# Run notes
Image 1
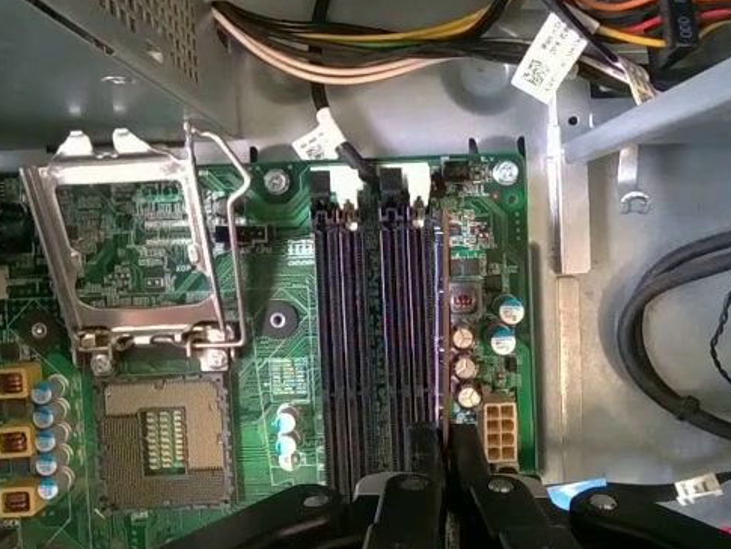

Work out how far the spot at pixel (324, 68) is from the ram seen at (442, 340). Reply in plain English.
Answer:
Approximately 90 mm.
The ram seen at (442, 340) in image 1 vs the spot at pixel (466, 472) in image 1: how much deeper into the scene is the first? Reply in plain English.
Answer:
It's 52 mm farther away.
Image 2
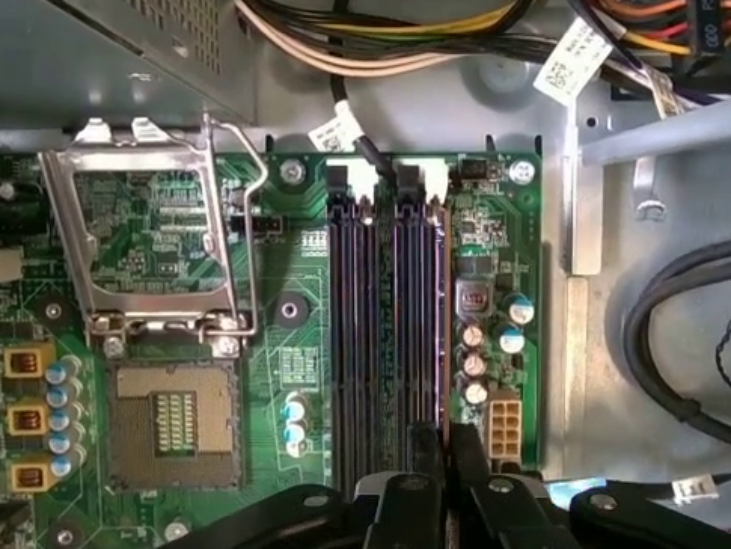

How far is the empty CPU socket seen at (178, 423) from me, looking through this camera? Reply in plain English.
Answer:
About 196 mm.
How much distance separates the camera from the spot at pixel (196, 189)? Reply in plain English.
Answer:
Depth: 188 mm.
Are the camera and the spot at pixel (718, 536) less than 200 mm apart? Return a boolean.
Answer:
true
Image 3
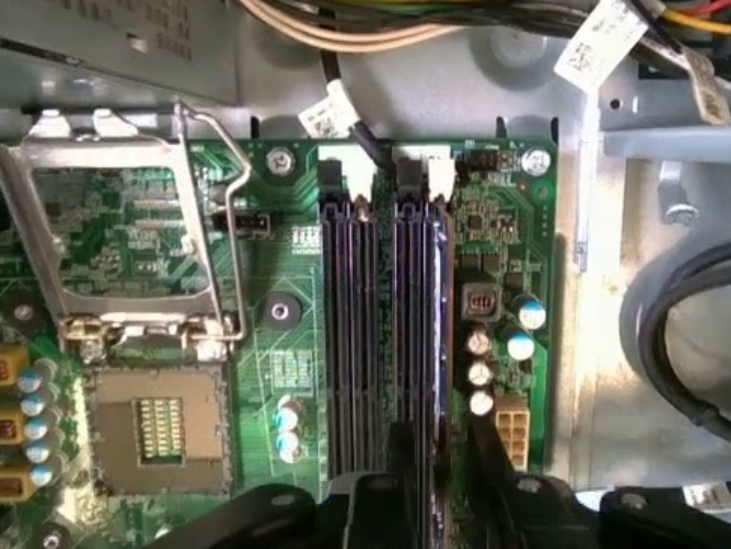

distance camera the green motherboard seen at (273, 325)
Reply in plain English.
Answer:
Close to 177 mm.
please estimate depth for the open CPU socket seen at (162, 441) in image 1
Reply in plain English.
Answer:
I'd say 193 mm.
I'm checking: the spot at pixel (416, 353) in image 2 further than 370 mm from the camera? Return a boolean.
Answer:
false
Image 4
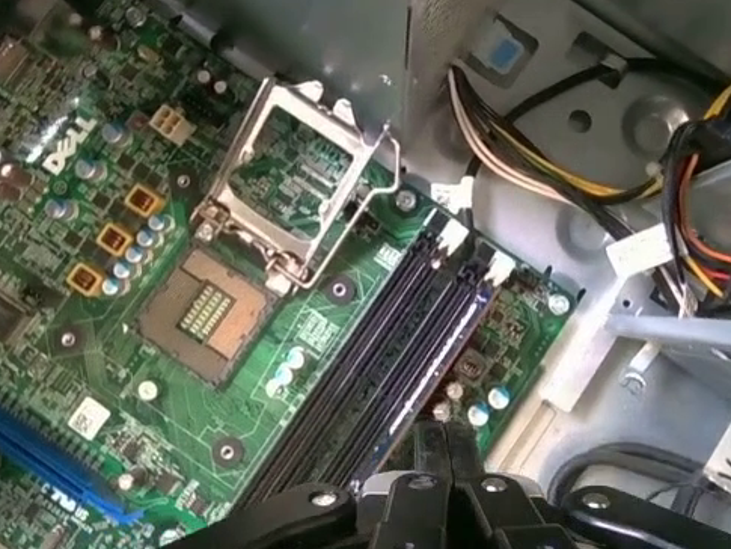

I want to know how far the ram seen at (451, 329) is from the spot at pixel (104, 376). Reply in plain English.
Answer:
134 mm
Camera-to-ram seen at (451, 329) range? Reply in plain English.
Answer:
224 mm from the camera.
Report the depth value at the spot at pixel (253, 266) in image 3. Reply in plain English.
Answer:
It's 174 mm away.
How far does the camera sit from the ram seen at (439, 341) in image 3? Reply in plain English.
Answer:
Somewhere near 162 mm.
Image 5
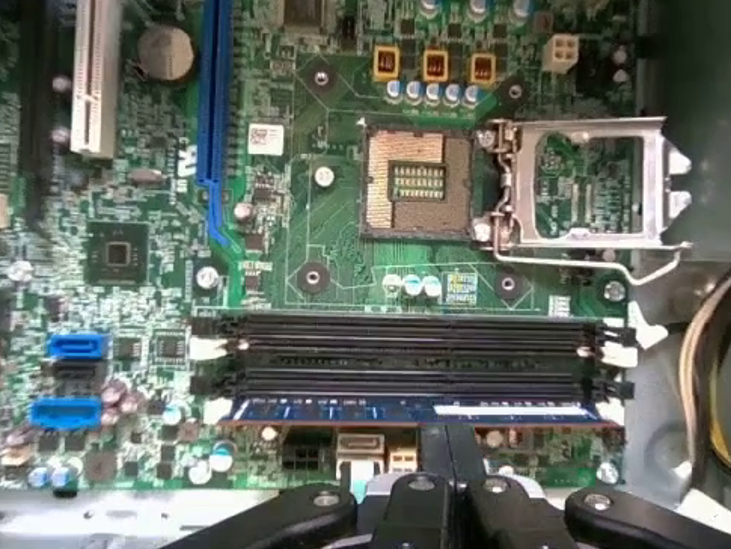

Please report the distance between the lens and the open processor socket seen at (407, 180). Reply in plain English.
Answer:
Looks like 225 mm.
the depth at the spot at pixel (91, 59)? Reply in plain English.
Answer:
Close to 207 mm.
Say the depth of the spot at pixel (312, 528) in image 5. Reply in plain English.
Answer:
The depth is 100 mm.
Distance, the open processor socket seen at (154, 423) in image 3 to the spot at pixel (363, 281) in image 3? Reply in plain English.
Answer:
My estimate is 78 mm.
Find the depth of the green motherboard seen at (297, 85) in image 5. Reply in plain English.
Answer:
It's roughly 224 mm from the lens.
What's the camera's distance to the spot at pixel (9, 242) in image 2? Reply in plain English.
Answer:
Maybe 190 mm.
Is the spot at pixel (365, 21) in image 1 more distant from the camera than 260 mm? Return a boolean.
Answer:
false
